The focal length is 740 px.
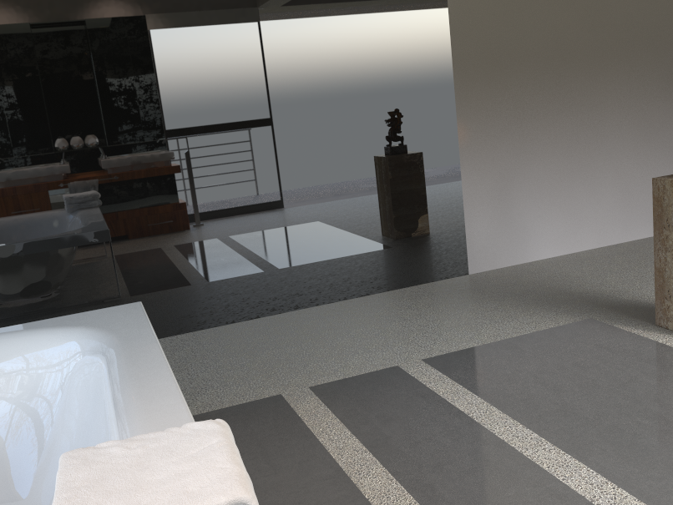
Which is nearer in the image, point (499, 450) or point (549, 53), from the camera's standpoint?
point (499, 450)

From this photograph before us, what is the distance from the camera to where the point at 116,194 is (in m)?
3.98

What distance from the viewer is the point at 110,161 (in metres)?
3.94

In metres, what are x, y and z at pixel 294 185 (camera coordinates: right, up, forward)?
(-0.24, 0.39, 4.30)

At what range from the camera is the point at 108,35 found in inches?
151

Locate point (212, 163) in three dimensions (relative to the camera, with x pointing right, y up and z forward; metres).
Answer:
(-0.69, 0.49, 4.12)

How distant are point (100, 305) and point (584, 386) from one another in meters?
2.54

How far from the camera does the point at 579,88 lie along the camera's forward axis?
485 cm

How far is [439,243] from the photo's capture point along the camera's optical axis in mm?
4677

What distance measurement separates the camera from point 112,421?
186 cm

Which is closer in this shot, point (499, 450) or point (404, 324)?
point (499, 450)

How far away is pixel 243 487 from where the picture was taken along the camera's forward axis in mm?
1134

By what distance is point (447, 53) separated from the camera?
4498 millimetres

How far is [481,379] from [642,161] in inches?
111

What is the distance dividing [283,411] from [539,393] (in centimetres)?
101

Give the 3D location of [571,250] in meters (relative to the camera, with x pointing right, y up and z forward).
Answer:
(1.61, 0.01, 5.03)

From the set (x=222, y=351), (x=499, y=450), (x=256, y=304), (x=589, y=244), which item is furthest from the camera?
(x=589, y=244)

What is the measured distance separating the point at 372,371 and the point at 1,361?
4.94ft

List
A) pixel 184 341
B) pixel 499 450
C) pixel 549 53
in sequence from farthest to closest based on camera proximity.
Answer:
pixel 549 53 > pixel 184 341 > pixel 499 450

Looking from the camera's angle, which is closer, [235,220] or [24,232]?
[24,232]

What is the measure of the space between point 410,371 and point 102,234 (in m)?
1.85

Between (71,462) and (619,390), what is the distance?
2.16 meters

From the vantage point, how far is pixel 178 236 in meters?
4.12
